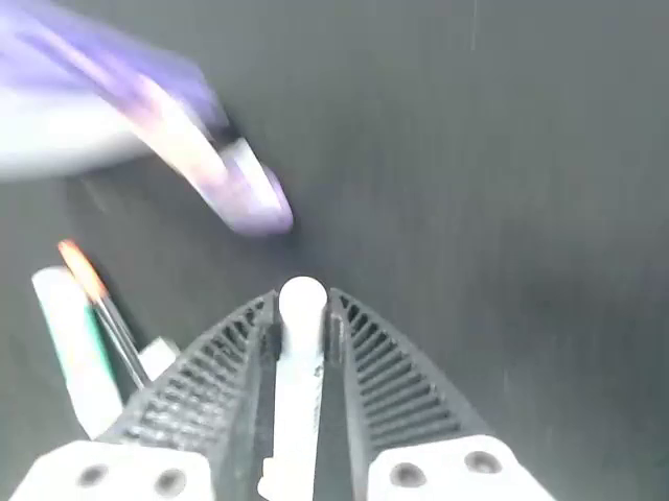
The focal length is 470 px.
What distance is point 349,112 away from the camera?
0.929ft

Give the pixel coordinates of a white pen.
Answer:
[298, 387]

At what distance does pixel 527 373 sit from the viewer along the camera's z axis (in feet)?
0.744

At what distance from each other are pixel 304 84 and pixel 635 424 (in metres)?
0.249

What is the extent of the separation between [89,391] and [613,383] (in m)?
0.258

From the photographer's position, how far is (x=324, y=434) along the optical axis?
0.776 feet

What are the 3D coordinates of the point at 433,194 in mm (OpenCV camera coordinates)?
(57, -28, 260)

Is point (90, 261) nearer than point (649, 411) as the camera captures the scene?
No

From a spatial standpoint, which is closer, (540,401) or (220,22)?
(540,401)

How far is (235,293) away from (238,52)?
0.524 feet

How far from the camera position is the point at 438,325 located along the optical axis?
24.1 cm

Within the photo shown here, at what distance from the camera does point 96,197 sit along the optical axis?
0.994 ft

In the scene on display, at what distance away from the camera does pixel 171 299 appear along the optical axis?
0.274m

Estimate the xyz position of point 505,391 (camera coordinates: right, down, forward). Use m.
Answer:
(0.084, 0.070, 0.226)

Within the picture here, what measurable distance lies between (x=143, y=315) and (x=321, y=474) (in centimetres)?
13.1

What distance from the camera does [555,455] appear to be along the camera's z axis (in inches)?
8.45

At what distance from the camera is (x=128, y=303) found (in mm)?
278
